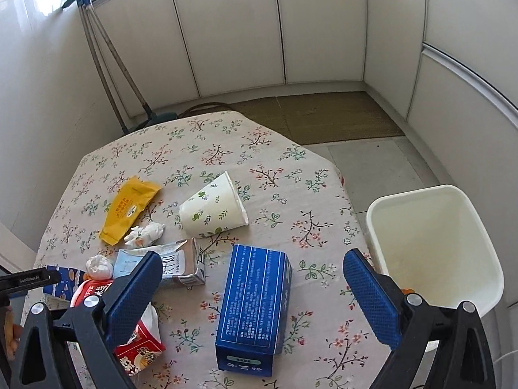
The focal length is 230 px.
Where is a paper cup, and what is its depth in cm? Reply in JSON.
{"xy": [214, 210], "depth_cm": 27.8}
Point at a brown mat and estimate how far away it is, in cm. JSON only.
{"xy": [316, 117], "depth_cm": 88.9}
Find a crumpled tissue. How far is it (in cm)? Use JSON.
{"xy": [144, 234], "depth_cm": 27.8}
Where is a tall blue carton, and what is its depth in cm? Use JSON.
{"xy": [254, 309], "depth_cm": 18.9}
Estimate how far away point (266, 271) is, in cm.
21.1
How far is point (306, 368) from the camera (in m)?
0.171
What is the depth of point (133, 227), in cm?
31.9
